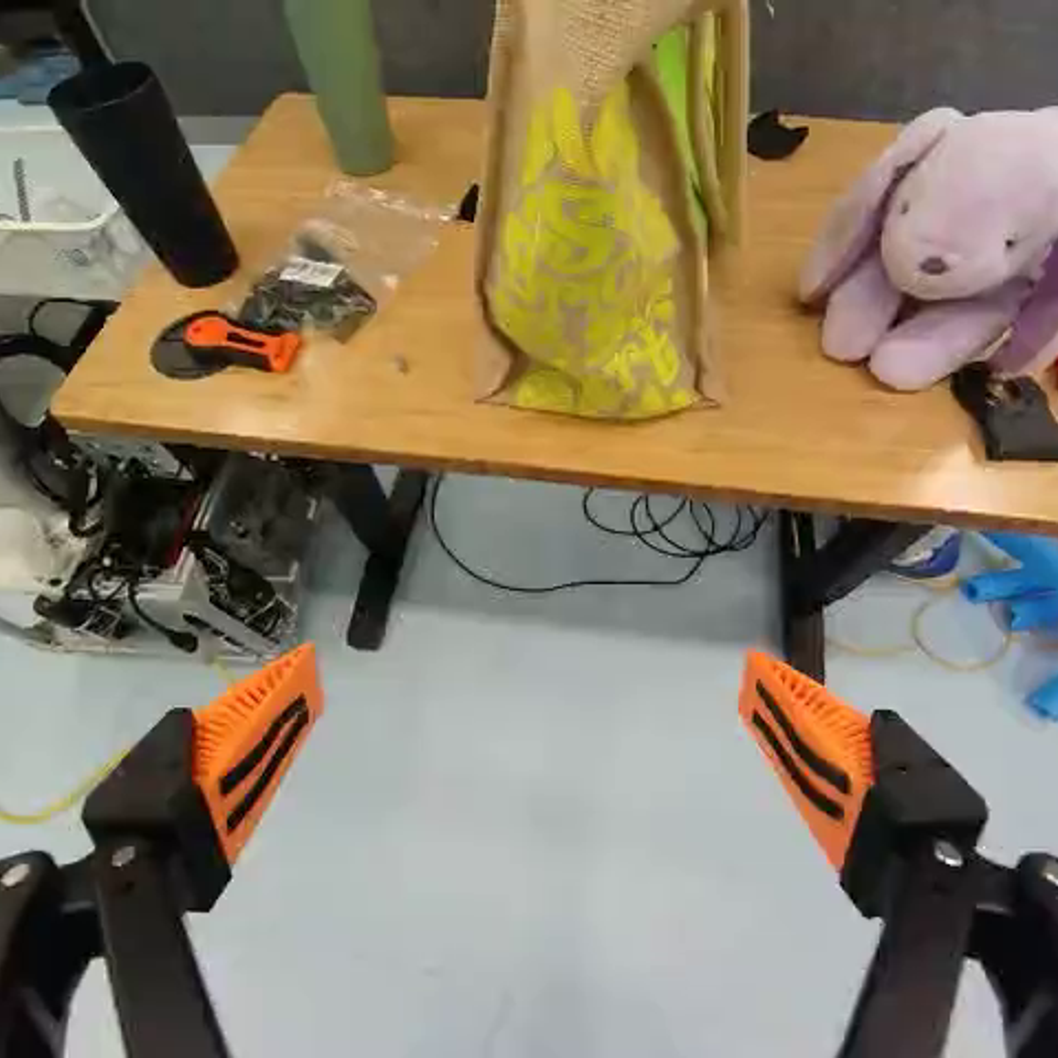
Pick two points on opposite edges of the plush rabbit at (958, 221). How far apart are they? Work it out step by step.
Real size: about 18.8 cm
Edge pixels: (956, 108), (961, 366)
Size in the image = sqrt((961 - 956)^2 + (366 - 108)^2) = 258 px
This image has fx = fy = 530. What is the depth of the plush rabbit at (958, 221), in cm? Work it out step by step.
Depth = focal length * real size / size in the image = 530 * 18.8 / 258 = 38.6 cm
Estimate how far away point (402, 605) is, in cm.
115.0
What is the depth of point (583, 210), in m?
0.271
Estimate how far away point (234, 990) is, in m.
0.833
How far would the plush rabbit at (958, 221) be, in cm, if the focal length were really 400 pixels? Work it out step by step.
Depth = focal length * real size / size in the image = 400 * 18.8 / 258 = 29.1 cm
